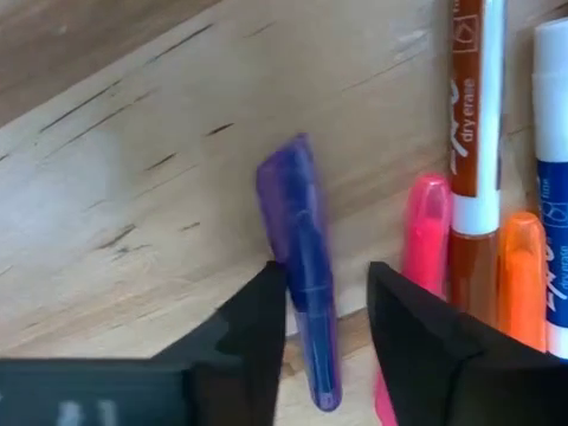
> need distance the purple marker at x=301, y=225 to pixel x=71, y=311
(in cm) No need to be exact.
approx. 7 centimeters
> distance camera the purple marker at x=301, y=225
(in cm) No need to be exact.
approx. 9 centimeters
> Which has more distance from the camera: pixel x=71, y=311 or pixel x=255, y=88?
pixel x=71, y=311
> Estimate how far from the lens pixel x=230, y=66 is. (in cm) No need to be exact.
approx. 8 centimeters
